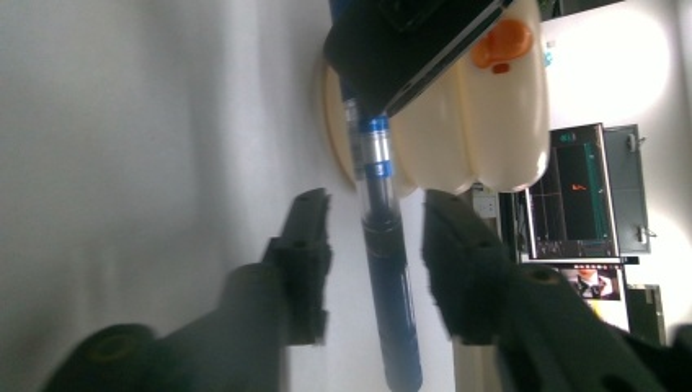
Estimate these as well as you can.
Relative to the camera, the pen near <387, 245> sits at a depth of 9 cm.
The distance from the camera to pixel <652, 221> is 374 cm.
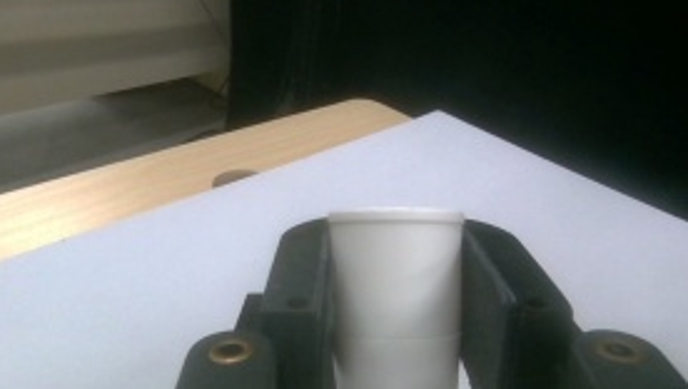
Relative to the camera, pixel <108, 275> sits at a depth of 30 cm.
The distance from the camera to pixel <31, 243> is 35 cm.
